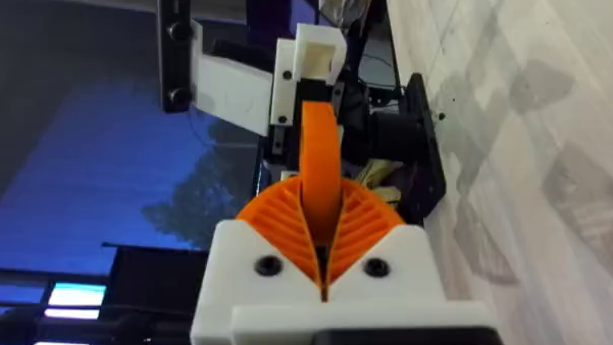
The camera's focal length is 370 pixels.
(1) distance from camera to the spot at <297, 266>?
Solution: Approximately 14.5cm.
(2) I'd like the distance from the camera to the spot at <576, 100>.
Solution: Approximately 23.6cm.
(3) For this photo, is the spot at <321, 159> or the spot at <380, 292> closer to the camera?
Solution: The spot at <380, 292>.
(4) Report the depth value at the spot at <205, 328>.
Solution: Approximately 11.4cm.
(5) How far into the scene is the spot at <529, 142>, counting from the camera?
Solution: Approximately 27.8cm.
